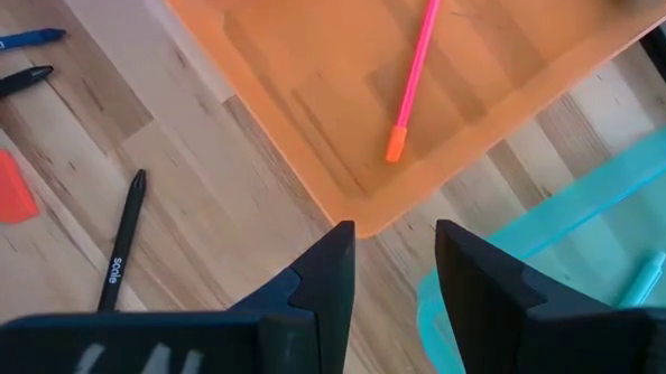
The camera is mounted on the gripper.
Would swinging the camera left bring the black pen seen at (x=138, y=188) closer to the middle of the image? yes
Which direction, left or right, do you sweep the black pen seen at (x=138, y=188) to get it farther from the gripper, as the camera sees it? left
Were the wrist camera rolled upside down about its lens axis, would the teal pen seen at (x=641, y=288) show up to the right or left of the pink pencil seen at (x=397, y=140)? left
